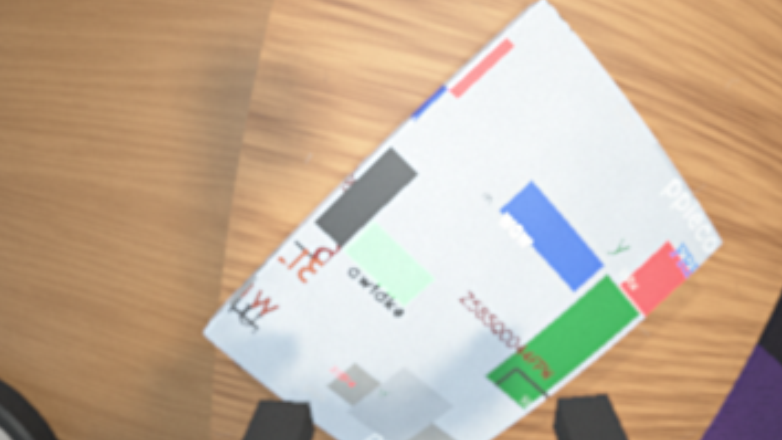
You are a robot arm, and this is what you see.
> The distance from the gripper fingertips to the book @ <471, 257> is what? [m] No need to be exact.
About 0.06 metres.
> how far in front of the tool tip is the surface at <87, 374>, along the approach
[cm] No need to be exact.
About 7 centimetres.
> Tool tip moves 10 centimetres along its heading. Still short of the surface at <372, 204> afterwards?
No.
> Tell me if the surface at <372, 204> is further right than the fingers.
No.
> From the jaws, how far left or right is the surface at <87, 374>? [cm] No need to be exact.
Left 17 centimetres.
